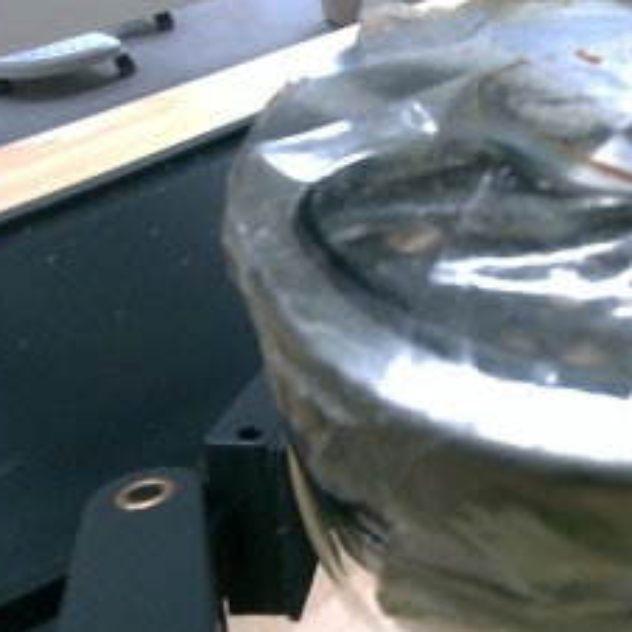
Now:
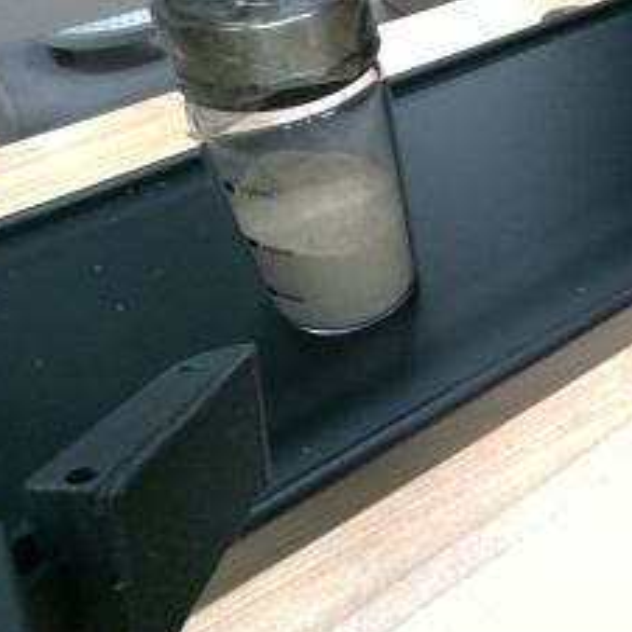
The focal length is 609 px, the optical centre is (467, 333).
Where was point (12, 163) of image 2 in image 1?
[35, 154]
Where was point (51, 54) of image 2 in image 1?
out of view
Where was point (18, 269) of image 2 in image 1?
[76, 238]
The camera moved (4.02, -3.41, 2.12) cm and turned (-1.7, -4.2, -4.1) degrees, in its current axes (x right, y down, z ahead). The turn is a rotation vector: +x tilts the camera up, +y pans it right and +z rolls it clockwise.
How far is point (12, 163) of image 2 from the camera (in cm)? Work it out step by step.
Match in image 1: (35, 154)
Lens distortion: small
With the camera's turn undone = (35, 154) rotated by (1.7, 4.2, 4.1) degrees = (109, 115)
Shift in x = 109 - 12 = 97 px
Pixels from centre = 109 - 467 = -358 px
Depth = (focal length * move right - pixels from centre * move ahead) / shift = (609 * 4.02 - (-358) * 2.12) / 97 = (2448.18 - (-758.96)) / 97 = 3207.14 / 97 = 33.1 cm
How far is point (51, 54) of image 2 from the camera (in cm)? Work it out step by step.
Match in image 1: out of view, so can't triangulate
Depth by eye: about 176.1 cm
